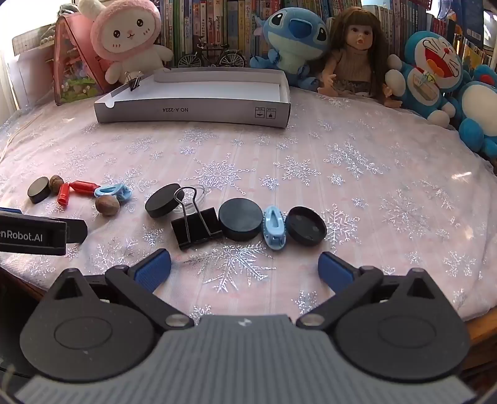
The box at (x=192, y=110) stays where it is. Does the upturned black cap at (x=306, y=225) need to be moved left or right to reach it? Left
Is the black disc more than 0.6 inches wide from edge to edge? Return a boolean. True
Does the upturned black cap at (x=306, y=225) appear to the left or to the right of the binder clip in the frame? Right
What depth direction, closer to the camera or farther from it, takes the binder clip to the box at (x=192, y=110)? Farther
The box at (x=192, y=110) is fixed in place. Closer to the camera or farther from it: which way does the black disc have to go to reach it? Farther
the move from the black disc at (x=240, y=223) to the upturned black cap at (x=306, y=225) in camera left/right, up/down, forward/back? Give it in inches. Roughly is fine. 2 inches right, then 0 inches down, then 0 inches forward
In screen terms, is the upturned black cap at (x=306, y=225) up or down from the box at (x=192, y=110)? Down
